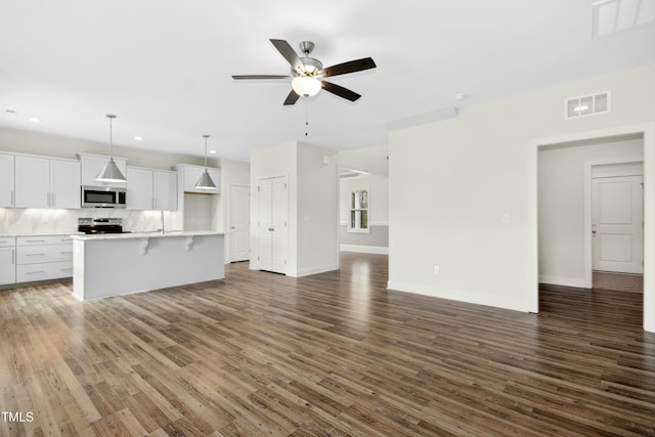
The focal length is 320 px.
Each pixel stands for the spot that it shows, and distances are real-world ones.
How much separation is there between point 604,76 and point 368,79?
259 centimetres

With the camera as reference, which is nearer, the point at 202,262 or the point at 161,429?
the point at 161,429

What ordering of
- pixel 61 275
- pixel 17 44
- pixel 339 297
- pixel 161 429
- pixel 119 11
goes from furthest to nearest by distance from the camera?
pixel 61 275, pixel 339 297, pixel 17 44, pixel 119 11, pixel 161 429

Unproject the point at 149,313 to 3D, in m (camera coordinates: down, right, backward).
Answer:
(1.21, -2.25, -4.03)

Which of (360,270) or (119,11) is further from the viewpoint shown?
(360,270)

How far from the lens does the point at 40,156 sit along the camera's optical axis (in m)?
5.74

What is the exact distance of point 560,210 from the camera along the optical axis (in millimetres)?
5668

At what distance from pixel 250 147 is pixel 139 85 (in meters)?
3.35

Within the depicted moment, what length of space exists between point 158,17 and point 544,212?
6428 mm

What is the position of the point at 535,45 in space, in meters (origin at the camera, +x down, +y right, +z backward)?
(-1.59, 1.91, -2.92)

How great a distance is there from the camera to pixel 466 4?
2.36 meters

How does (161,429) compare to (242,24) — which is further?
(242,24)

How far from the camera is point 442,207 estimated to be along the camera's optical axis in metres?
4.79

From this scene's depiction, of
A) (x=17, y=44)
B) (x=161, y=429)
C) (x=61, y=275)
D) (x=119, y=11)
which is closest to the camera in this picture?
(x=161, y=429)

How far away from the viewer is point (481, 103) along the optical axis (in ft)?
14.4

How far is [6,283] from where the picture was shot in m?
5.33

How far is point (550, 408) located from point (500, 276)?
8.06ft

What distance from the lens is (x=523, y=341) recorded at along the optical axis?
3.10 m

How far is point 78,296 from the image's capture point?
15.7 feet

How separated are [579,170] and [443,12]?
15.3 ft

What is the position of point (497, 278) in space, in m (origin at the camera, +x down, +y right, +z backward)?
(0.81, 2.30, -4.29)

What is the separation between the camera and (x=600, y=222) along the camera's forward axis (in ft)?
22.0

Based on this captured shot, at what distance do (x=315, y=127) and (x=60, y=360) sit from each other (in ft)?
14.7
